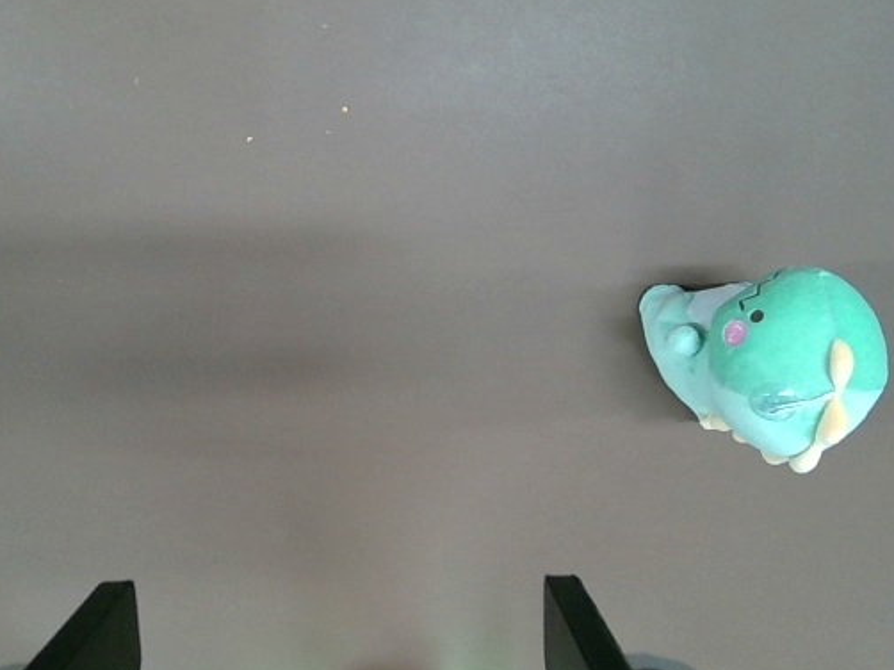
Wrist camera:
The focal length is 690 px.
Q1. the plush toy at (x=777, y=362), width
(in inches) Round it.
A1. approx. 6 inches

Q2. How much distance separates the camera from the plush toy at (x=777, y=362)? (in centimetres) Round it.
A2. approx. 43 centimetres

